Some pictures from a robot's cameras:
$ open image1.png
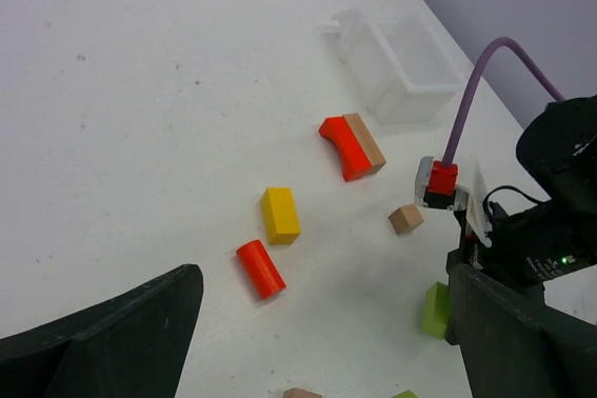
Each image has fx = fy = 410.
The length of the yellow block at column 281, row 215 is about 6 centimetres.
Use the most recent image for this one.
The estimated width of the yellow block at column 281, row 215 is 3 centimetres.
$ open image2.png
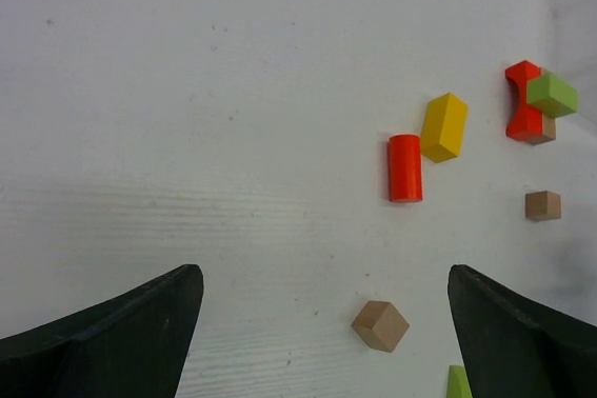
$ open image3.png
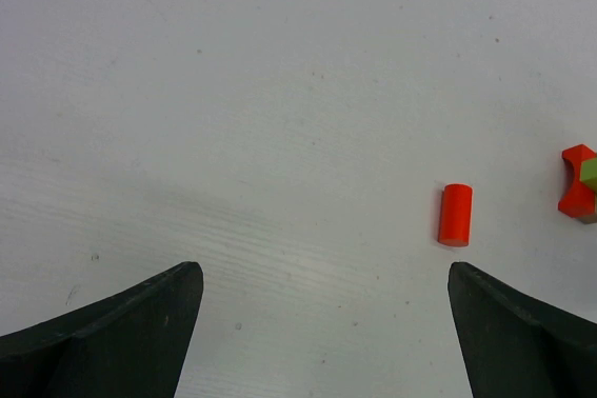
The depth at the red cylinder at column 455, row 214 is 34 centimetres.
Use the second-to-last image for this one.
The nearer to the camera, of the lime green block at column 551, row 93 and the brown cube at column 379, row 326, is the brown cube.
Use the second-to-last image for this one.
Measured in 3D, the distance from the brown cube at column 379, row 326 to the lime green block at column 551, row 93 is 29 centimetres.
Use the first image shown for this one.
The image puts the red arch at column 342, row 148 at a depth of 48 centimetres.
